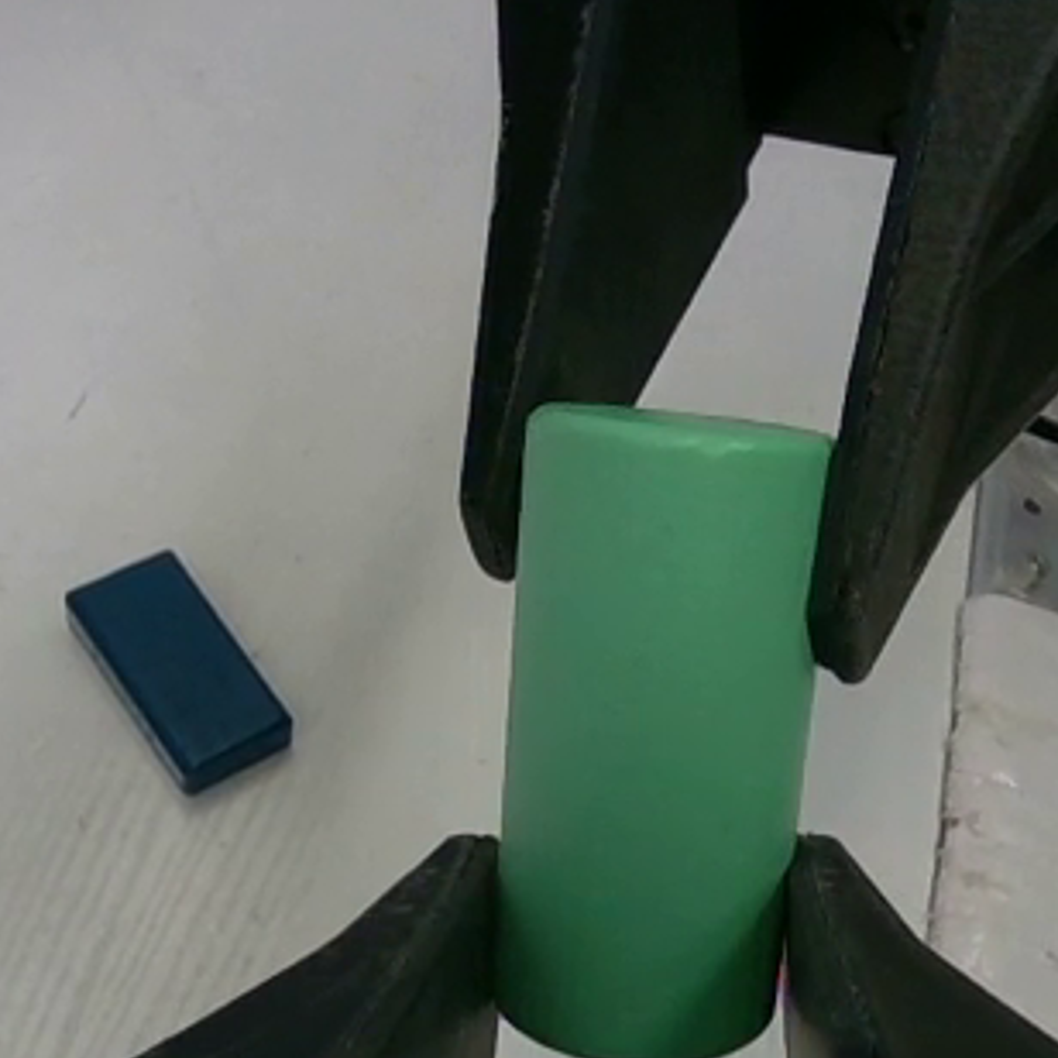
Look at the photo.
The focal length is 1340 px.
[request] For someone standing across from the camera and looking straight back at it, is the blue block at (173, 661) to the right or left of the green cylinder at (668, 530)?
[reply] right
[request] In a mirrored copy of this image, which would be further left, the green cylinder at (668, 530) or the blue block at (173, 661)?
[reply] the green cylinder
